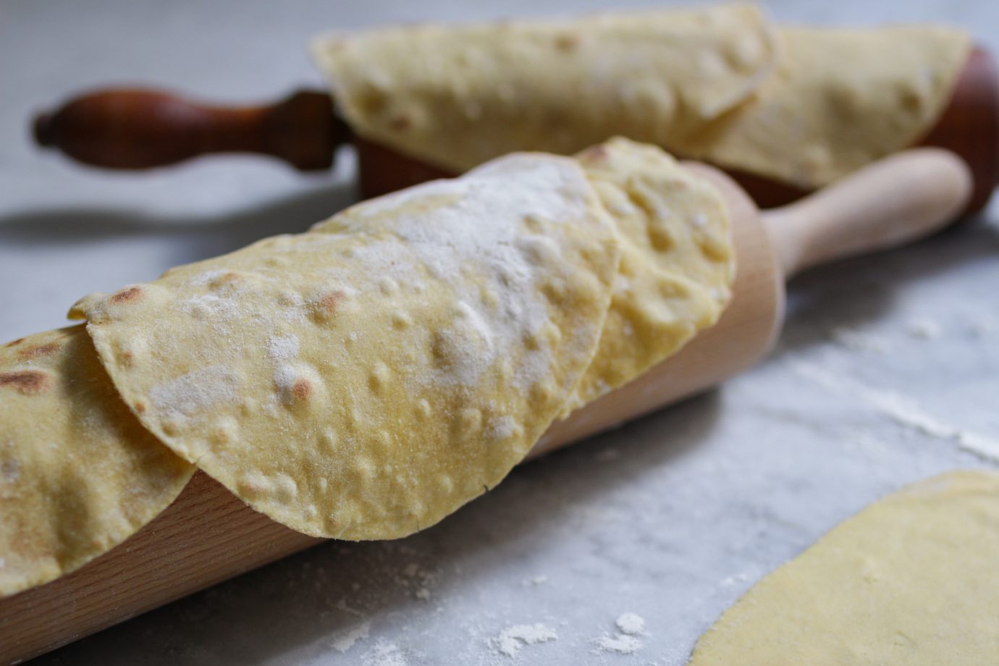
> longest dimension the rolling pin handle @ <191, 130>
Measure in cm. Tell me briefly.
I make the rolling pin handle @ <191, 130> about 10.9 cm.
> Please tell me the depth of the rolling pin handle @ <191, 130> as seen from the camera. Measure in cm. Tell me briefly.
50.9 cm or so.
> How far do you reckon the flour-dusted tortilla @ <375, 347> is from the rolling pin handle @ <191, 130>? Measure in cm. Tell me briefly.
roughly 21.2 cm
